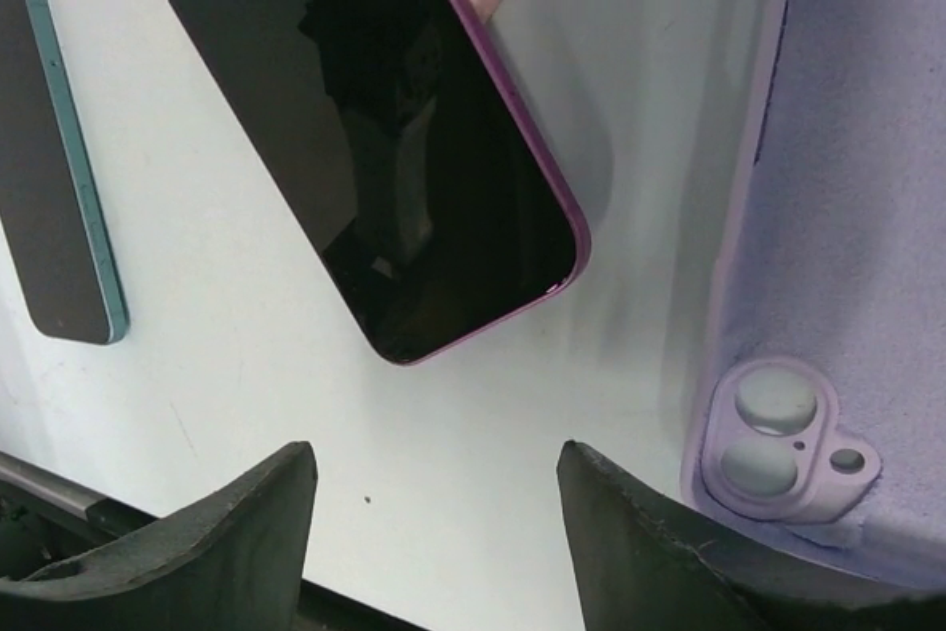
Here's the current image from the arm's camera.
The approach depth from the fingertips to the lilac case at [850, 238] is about 0.7 in.
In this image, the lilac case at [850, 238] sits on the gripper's right.
